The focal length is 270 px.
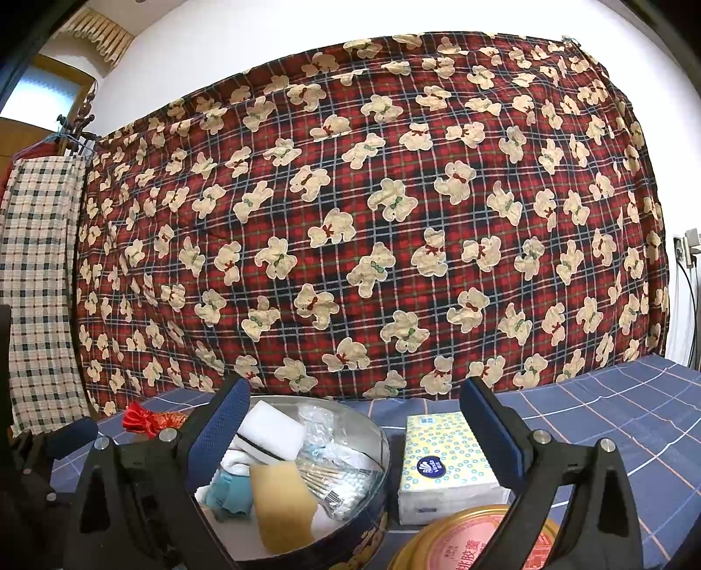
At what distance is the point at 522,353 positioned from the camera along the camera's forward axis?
1.345 feet

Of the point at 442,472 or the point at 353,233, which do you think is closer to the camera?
the point at 442,472

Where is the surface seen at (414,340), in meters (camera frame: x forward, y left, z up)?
(0.420, -0.097, -0.061)

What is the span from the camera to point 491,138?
358mm

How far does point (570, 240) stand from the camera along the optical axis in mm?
378

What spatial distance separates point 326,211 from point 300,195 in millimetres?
53

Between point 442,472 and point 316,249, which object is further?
point 316,249

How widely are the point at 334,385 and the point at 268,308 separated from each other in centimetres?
17.3

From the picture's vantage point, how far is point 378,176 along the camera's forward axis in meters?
0.40

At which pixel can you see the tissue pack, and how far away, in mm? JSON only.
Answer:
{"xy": [443, 465], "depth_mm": 183}

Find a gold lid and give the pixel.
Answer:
(478, 539)

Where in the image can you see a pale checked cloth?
(40, 285)

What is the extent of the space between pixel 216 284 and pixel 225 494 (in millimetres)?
365

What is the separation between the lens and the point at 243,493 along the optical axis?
0.18 meters

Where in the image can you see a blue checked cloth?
(614, 421)

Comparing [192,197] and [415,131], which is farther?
[192,197]

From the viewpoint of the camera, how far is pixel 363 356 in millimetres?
431

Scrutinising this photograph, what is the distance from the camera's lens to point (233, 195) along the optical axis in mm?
435

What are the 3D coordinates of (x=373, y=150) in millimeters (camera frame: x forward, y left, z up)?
(403, -33, 256)

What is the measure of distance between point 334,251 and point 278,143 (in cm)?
25.5

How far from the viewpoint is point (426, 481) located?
168 millimetres
